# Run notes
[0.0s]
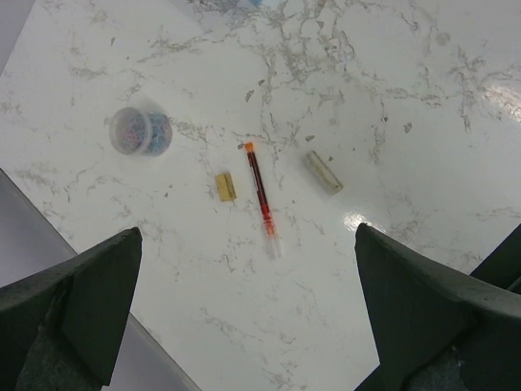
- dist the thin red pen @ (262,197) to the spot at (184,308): 18.8cm
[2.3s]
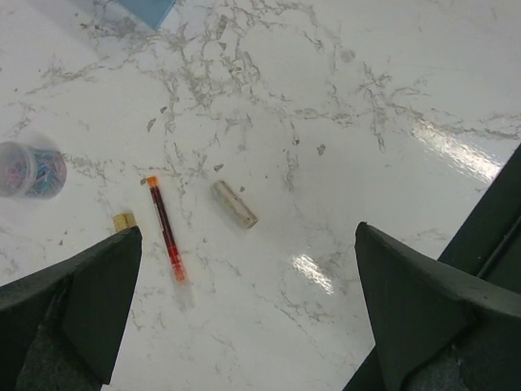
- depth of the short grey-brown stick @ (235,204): 35.5cm
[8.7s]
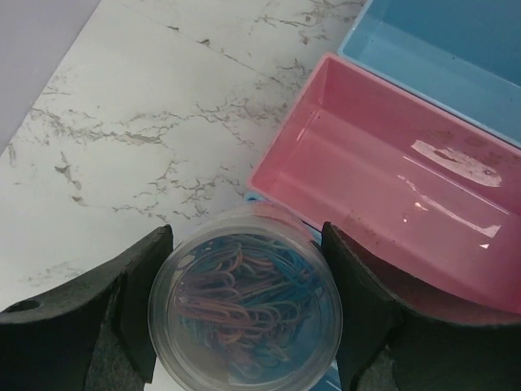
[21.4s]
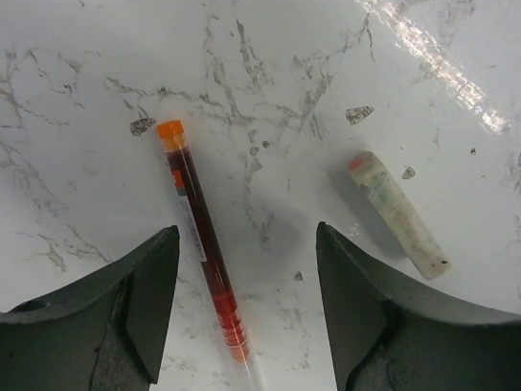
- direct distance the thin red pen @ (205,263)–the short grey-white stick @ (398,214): 8.0cm
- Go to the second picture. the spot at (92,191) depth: 41.4cm
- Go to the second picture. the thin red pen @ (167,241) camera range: 38.1cm
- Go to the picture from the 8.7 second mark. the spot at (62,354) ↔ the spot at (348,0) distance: 26.6cm
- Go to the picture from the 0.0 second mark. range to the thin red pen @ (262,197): 44.5cm
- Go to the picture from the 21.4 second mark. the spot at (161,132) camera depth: 14.2cm
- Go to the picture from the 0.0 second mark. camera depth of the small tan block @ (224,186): 44.9cm
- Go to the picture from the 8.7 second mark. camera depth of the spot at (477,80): 23.6cm
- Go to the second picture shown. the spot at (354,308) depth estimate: 34.6cm
